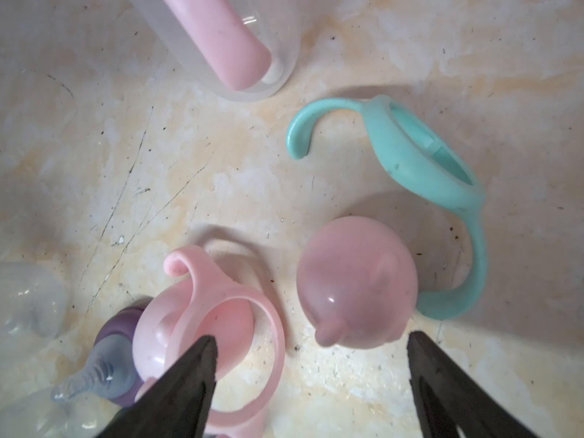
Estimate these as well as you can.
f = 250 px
Q: Report the depth value at the loose pink cap at (358, 292).
(a) 50 millimetres
(b) 109 millimetres
A: b
Q: Report the depth value at the point at (373, 338).
(a) 68 millimetres
(b) 111 millimetres
A: b
Q: Report the depth value at the point at (192, 333).
(a) 194 millimetres
(b) 132 millimetres
A: b
Q: Report the depth value at the point at (155, 33).
(a) 224 millimetres
(b) 360 millimetres
(c) 581 millimetres
A: a
Q: Report the depth value at the point at (412, 106).
(a) 149 millimetres
(b) 240 millimetres
A: a
Q: Report the depth value at the point at (437, 304).
(a) 82 millimetres
(b) 33 millimetres
(c) 52 millimetres
(d) 131 millimetres
A: d
Q: Now find how far the point at (373, 338) is from the loose pink cap at (358, 292).
(a) 3 millimetres
(b) 11 millimetres
(c) 22 millimetres
(d) 6 millimetres
A: c
Q: Roughly how far is the point at (437, 304) from the point at (569, 404) in the actual scene?
(a) 80 millimetres
(b) 24 millimetres
(c) 44 millimetres
(d) 146 millimetres
A: a
